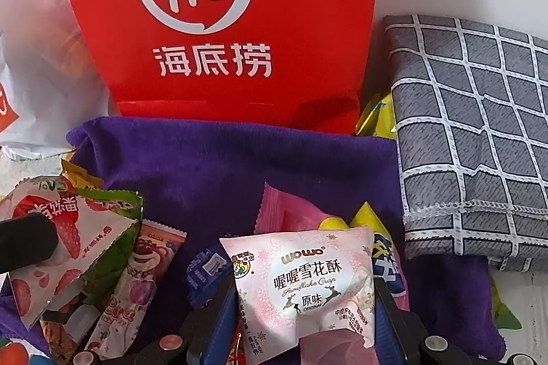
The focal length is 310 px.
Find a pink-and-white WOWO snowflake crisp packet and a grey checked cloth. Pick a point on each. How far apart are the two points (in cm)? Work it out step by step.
Pink-and-white WOWO snowflake crisp packet: pixel (301, 283), depth ≈ 10.3 cm
Grey checked cloth: pixel (524, 169), depth ≈ 18.2 cm
Gap in the image plane ≈ 17.2 cm
Depth gap = 18.2 - 10.3 = 7.9 cm
Total distance = sqrt(gap in the image plane^2 + depth gap^2) = sqrt(17.2^2 + 7.9^2) = 18.9 cm
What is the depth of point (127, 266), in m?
0.163
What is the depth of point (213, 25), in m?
0.168
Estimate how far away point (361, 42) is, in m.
0.173
